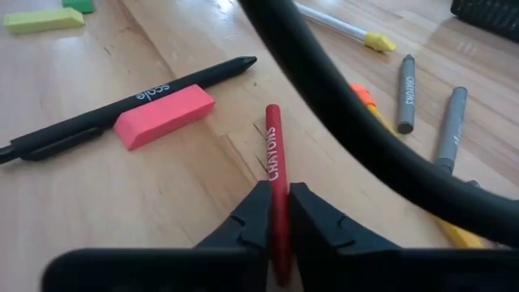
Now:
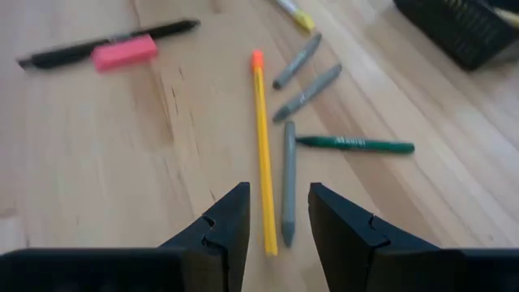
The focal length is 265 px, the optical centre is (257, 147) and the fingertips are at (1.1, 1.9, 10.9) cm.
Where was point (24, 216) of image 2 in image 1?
out of view
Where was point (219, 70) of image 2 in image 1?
[309, 116]
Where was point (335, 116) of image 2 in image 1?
[497, 154]
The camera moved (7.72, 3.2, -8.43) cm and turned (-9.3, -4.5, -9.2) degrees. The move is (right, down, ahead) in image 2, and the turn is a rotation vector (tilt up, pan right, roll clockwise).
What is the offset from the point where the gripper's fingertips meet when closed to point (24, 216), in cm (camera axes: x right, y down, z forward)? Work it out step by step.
Match in image 1: out of view, so can't triangulate
Depth by eye ≈ 14.6 cm
Right of the camera ≈ -13.0 cm
Down from the camera ≈ 3.9 cm
From the fingertips = (right, down, depth) − fingertips = (-13.0, 3.9, 14.6) − (1.1, 1.9, 10.9) = (-14.1, 2.0, 3.7) cm
Would closing now pinch that exact spot? no
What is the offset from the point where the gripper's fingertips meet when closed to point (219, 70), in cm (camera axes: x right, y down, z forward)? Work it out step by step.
Match in image 1: (309, 116)
Lens distortion: small
Corrected for the turn = (309, 116) rotated by (9.3, 4.5, 9.2) degrees = (341, 81)
Shift in x = 341 − 219 = 122 px
Pixels from centre = 341 − 257 = 84 px
Depth = (focal length × move right − pixels from centre × move ahead) ÷ shift = (265 × 7.72 − 84 × (-8.43)) ÷ 122 = (2045.8 − (-708.12)) ÷ 122 = 2753.92 ÷ 122 = 22.6 cm
Right of the camera = (x − centre x) × depth ÷ focal length = (219 − 257) × 22.6 ÷ 265 = -3.2 cm
Down from the camera = (y − centre y) × depth ÷ focal length = (70 − 147) × 22.6 ÷ 265 = -6.6 cm
From the fingertips = (right, down, depth) − fingertips = (-3.2, -6.6, 22.6) − (1.1, 1.9, 10.9) = (-4.3, -8.5, 11.7) cm
Would closing now pinch that exact spot? no
